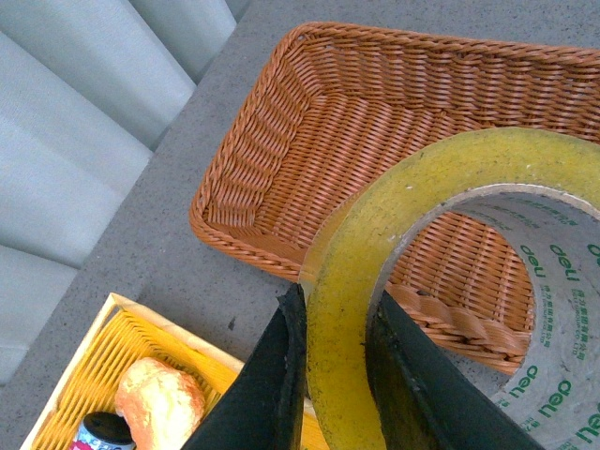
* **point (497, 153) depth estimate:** 9.1 cm.
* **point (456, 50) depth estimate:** 29.8 cm.
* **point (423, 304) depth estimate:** 27.2 cm.
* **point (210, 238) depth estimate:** 31.0 cm.
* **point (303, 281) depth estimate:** 9.9 cm.
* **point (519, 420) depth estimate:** 12.2 cm.
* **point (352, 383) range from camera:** 8.6 cm.
